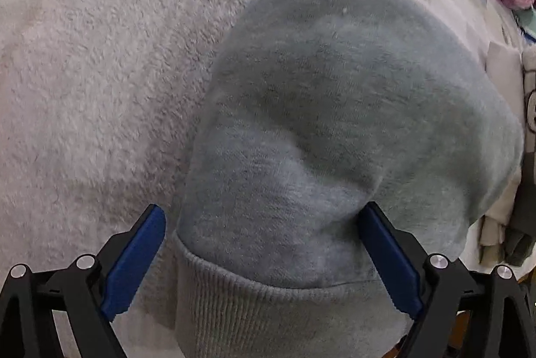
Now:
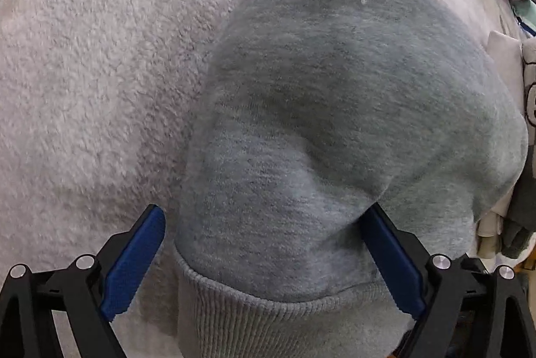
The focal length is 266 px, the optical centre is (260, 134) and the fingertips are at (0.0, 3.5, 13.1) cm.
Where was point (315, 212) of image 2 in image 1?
[301, 199]
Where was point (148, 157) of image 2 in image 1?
[155, 156]
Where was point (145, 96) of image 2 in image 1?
[154, 101]
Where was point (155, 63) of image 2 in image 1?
[164, 71]
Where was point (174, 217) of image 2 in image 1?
[176, 212]
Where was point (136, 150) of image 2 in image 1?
[145, 149]
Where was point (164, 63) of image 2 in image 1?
[172, 72]
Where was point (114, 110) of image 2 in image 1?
[125, 113]
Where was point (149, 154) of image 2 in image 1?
[156, 153]
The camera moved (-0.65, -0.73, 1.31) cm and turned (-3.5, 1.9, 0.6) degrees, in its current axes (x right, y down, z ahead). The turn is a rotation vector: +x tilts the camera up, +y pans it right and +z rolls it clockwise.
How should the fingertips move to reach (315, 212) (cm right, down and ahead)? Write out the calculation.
Same point in image 1: (301, 199)
Lens distortion: small
Without the rotation = (301, 199) rotated by (3.5, -1.9, -0.6) degrees = (292, 181)
Shift in y = 181 - 212 = -31 px
Pixels from centre = 181 - 134 = 47 px
Depth = (focal length × move down - pixels from centre × move ahead) / shift = (266 × (-0.73) - 47 × 1.31) / (-31) = (-194.18 - 61.57) / (-31) = -255.75 / (-31) = 8.2 cm
Right of the camera = (x - centre x) × depth / focal length = (315 - 260) × 8.2 / 266 = 1.7 cm
Down from the camera = (y - centre y) × depth / focal length = (212 - 134) × 8.2 / 266 = 2.4 cm
Offset = (right, down, depth) - fingertips = (1.7, 2.4, 8.2) - (0.0, 3.5, 13.1) = (1.7, -1.1, -4.9) cm
Between the fingers? no
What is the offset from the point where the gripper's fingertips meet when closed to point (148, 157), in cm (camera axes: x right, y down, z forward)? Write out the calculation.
Same point in image 1: (155, 156)
Lens distortion: small
Without the rotation = (155, 156) rotated by (3.5, -1.9, -0.6) degrees = (145, 141)
Shift in y = 141 - 157 = -16 px
Pixels from centre = 141 - 134 = 7 px
Depth = (focal length × move down - pixels from centre × move ahead) / shift = (266 × (-0.73) - 7 × 1.31) / (-16) = (-194.18 - 9.17) / (-16) = -203.35 / (-16) = 12.7 cm
Right of the camera ≈ -5.7 cm
Down from the camera ≈ 1.2 cm
Offset = (right, down, depth) - fingertips = (-5.7, 1.2, 12.7) - (0.0, 3.5, 13.1) = (-5.7, -2.3, -0.4) cm
Between the fingers? no
